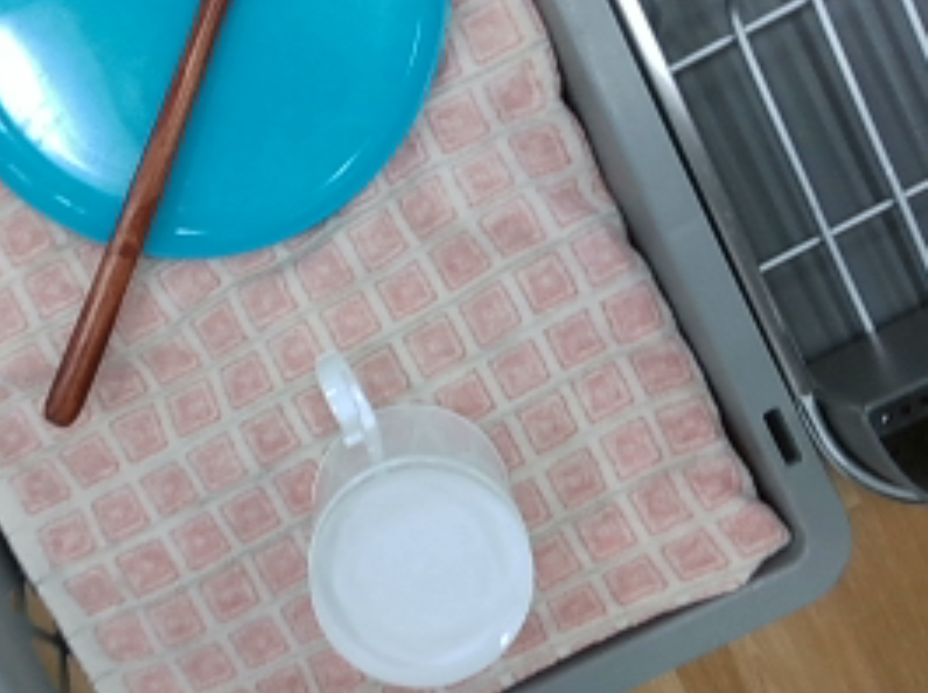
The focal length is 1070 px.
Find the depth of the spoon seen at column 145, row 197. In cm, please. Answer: 35.6 cm.
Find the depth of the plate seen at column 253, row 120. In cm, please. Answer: 36.4 cm.
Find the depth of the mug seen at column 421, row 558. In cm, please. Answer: 31.3 cm.
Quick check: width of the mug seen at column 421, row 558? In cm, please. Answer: 6.2 cm.
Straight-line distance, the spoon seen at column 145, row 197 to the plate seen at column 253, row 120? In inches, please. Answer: 1.8 in.
